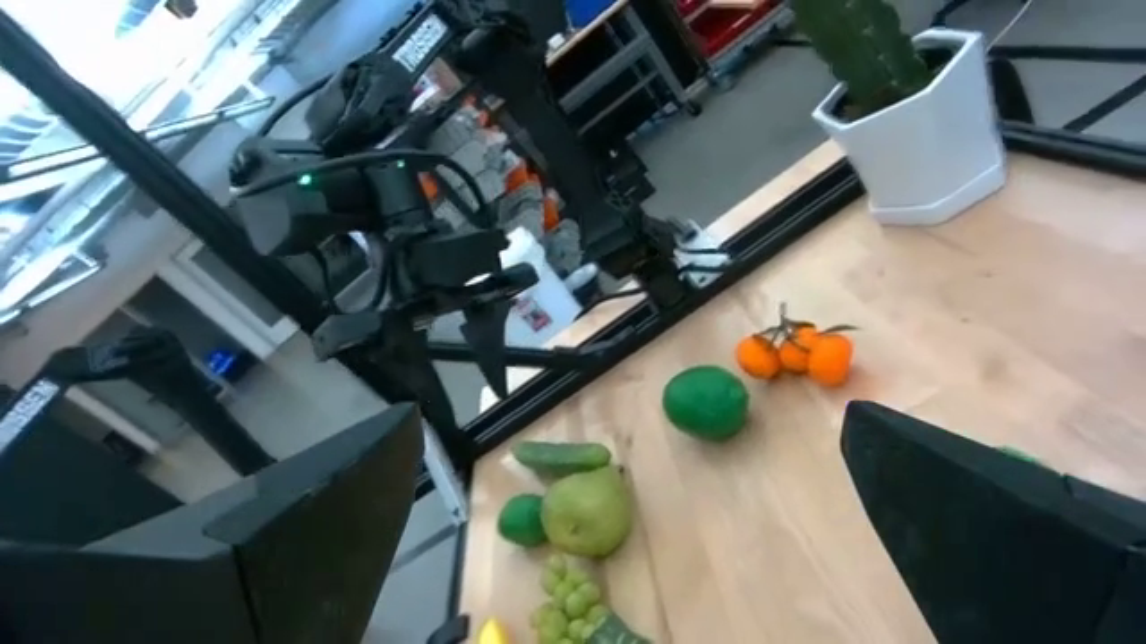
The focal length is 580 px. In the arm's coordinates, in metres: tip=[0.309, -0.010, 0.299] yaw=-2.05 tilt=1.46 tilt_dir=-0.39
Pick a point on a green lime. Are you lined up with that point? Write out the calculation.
Green lime: pixel (706, 392)
Going straight down, the gripper lands: below the image
Gap right in the image: about -0.061 m
Gap up in the image: about 0.340 m
Image right, in the arm's axes = (cos(yaw), sin(yaw)) = (cos(-2.05), sin(-2.05)) = (-0.461, -0.887)
Image up, in the arm's axes = (-sin(yaw), cos(yaw)) = (0.887, -0.461)
Move = gap right * image right + gap up * image up = -0.061 * (-0.461, -0.887) + 0.340 * (0.887, -0.461) = (0.330, -0.103) m
New position = tip + move = (0.309, -0.010) + (0.330, -0.103) = (0.639, -0.113) m
Length of the move = sqrt(0.330^2 + (-0.103)^2) = 0.346 m
Lined up (within 0.02 m)? 0.346 >= 0.02, so no
